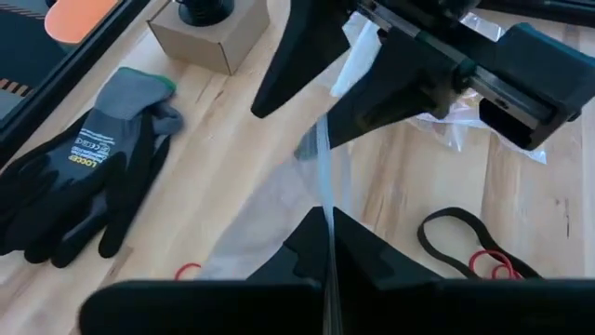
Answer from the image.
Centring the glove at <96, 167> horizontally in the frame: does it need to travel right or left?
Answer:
right
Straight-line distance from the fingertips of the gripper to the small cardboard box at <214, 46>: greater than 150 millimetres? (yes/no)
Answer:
Yes
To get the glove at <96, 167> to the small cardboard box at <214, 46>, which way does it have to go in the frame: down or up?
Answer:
up
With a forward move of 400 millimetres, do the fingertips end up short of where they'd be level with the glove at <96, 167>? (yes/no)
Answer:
No
